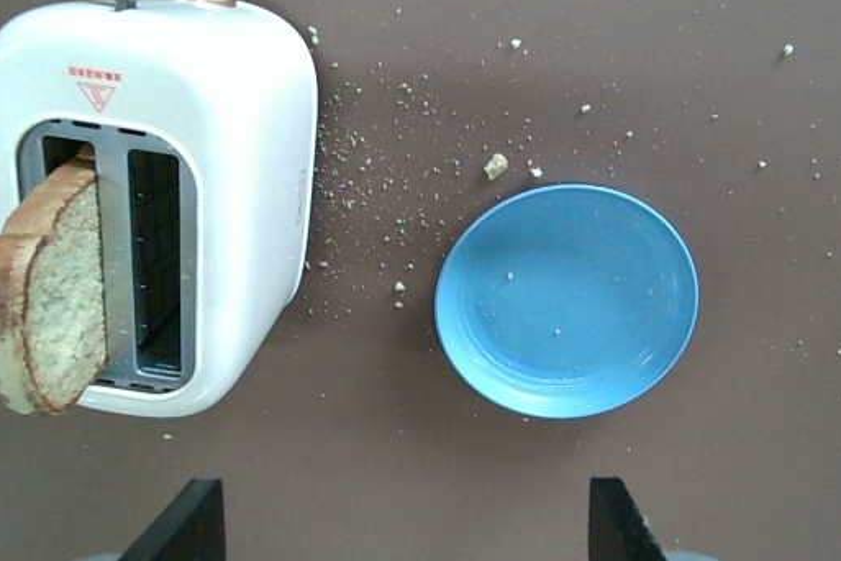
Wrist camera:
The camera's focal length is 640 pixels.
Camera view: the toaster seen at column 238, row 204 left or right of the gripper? left
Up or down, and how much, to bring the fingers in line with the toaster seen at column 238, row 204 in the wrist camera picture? 2.9 inches up
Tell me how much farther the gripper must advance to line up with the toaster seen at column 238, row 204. about 6.3 inches
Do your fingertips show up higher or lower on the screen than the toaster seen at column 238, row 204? lower
